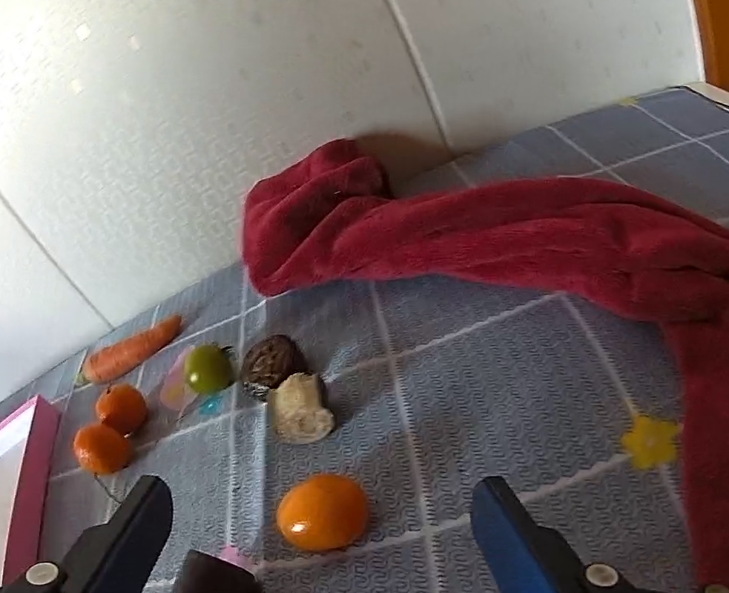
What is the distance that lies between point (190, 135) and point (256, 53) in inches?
3.56

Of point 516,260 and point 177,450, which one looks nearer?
point 516,260

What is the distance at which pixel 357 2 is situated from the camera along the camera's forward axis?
0.322 metres

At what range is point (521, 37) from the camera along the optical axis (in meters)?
0.357

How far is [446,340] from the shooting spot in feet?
0.831

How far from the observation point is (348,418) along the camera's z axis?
0.236 m

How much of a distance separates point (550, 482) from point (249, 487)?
15.4 centimetres

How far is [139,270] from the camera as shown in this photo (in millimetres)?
416

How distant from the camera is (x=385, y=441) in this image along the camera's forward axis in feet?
0.708

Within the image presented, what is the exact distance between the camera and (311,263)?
304mm

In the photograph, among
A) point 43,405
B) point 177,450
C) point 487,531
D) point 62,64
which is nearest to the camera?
point 487,531

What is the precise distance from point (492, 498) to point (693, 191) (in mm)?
296

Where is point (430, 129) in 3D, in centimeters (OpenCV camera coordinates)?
(6.2, -15.4, 39.8)

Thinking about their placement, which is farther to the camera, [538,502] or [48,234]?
[48,234]

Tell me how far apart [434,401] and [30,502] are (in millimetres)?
314

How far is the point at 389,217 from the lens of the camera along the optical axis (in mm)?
280

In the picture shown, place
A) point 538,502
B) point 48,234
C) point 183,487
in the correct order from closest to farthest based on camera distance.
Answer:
point 538,502, point 183,487, point 48,234

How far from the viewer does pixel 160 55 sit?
311mm

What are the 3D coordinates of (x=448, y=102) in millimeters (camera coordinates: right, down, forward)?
(78, -178, 385)

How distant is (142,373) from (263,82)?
26.6cm

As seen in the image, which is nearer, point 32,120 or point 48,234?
point 32,120

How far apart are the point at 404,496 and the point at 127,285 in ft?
1.189

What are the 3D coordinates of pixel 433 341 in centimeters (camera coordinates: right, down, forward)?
(3.9, 2.5, 25.6)
